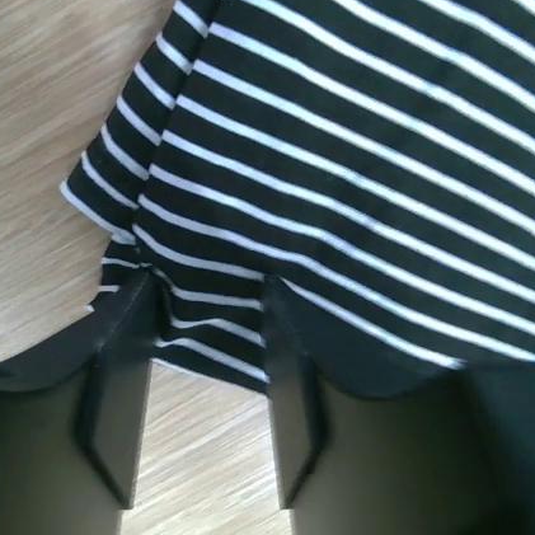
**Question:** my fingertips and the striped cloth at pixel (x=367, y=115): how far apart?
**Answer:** 67 mm

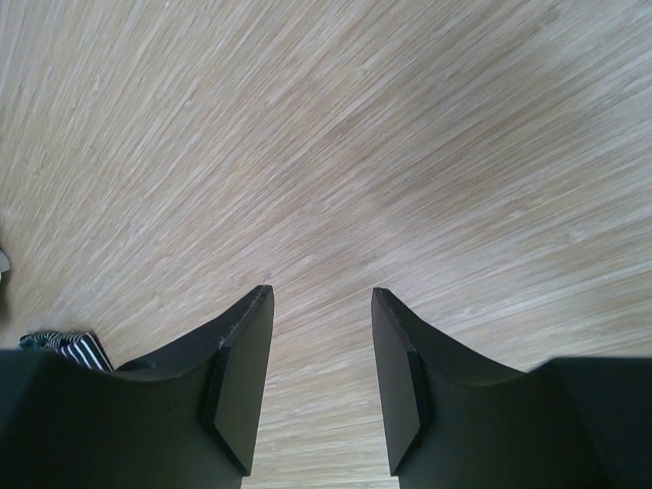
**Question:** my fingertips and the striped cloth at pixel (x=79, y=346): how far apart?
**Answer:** 434 mm

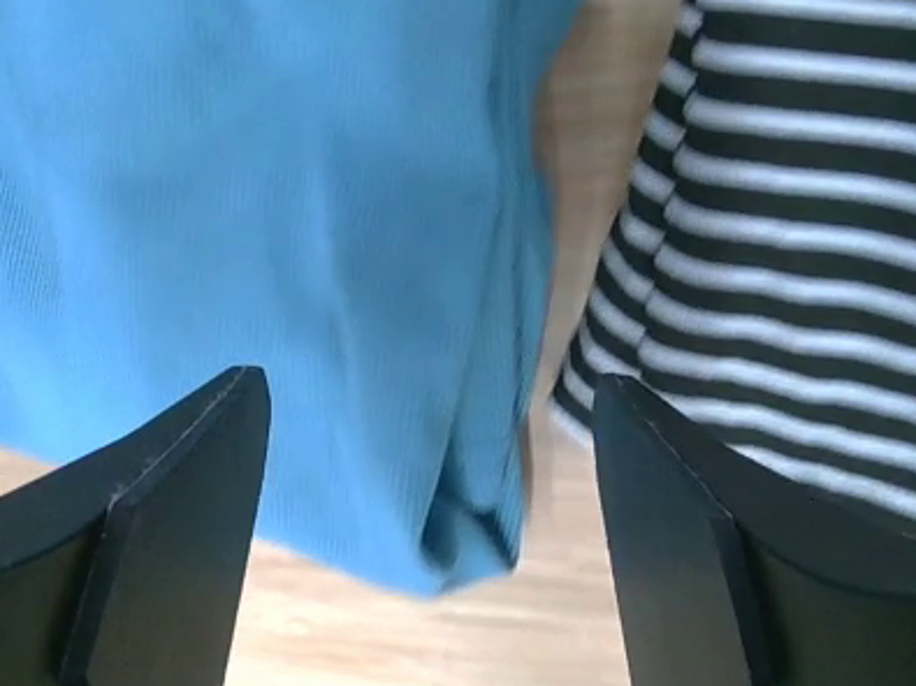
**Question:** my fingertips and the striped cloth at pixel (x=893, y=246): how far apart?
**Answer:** 81 mm

